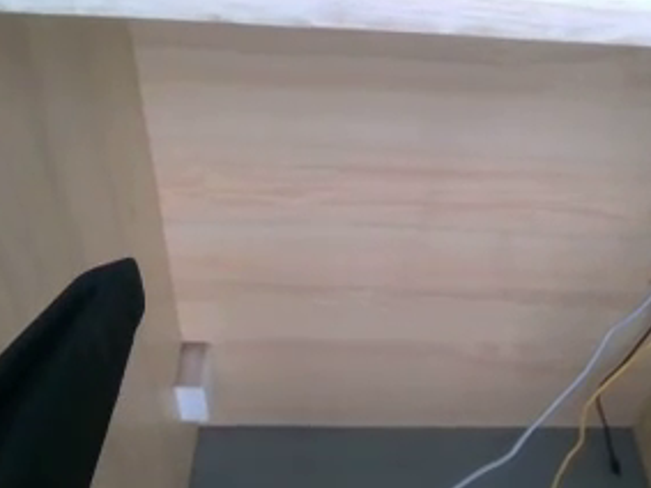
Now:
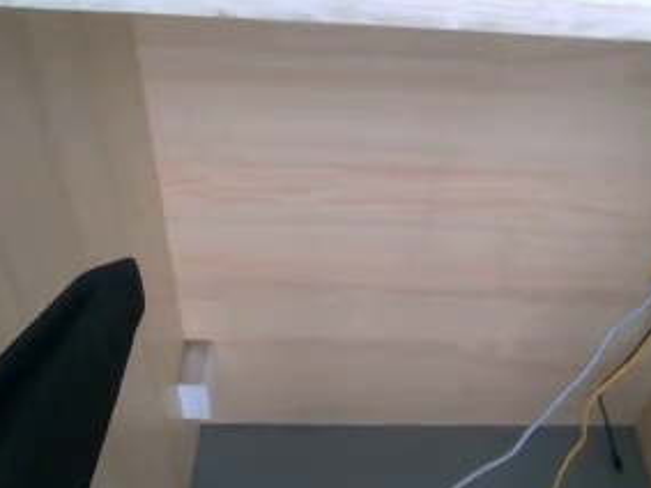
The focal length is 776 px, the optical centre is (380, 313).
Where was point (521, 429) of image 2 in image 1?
[519, 431]
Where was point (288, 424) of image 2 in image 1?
[286, 426]
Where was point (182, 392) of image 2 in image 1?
[180, 394]
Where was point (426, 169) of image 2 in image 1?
[424, 171]
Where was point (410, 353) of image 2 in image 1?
[408, 355]
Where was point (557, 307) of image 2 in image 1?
[555, 309]
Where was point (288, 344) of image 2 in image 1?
[286, 345]
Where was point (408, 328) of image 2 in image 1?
[406, 329]
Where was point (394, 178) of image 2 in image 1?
[392, 180]
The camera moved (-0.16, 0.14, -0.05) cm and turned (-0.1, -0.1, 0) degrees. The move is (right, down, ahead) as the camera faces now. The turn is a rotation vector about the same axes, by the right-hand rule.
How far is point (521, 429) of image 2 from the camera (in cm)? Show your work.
In image 1: (519, 431)
Lens distortion: small
With the camera's turn undone = (519, 431) rotated by (0.1, 0.1, 0) degrees = (520, 430)
Disparity in x = 520 − 521 = -1 px, too small to triangulate
Depth ≈ 123.5 cm
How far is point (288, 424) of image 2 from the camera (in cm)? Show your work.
In image 1: (286, 426)
Lens distortion: small
With the camera's turn undone = (286, 426) rotated by (0.1, 0.1, 0) degrees = (287, 425)
Disparity in x = 287 − 288 = -1 px, too small to triangulate
Depth ≈ 121.0 cm
